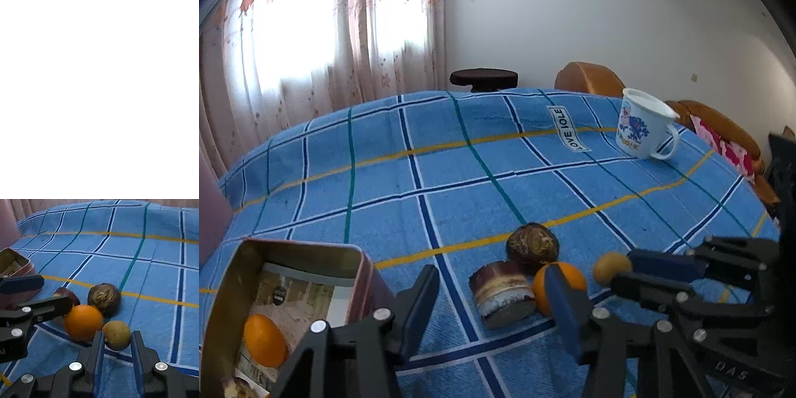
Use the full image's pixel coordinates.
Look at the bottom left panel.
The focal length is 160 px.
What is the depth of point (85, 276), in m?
0.23
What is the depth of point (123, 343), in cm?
12.1
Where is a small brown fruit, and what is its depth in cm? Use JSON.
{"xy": [116, 335], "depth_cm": 12.2}
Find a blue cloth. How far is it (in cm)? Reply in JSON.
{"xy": [192, 297], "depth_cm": 17.8}
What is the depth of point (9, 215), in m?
0.38
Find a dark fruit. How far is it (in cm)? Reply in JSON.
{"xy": [104, 299], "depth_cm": 16.7}
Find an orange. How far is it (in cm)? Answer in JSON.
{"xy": [84, 322], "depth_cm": 13.8}
